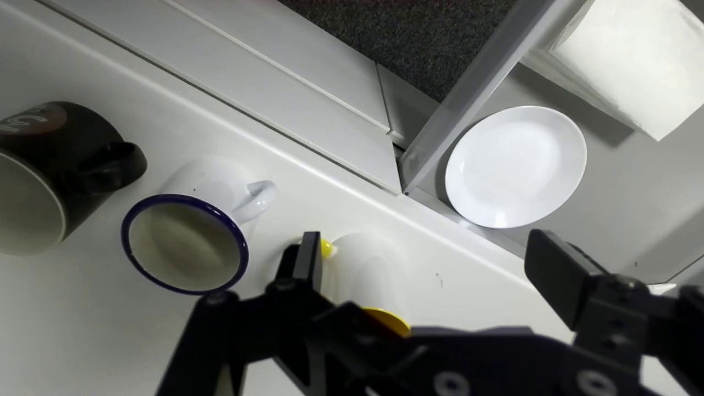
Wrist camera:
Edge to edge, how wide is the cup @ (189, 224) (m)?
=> 0.078
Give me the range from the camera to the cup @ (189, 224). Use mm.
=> 349
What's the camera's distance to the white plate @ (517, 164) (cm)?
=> 53.3
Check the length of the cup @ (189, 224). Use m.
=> 0.112
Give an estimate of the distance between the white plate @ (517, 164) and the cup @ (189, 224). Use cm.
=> 43.5
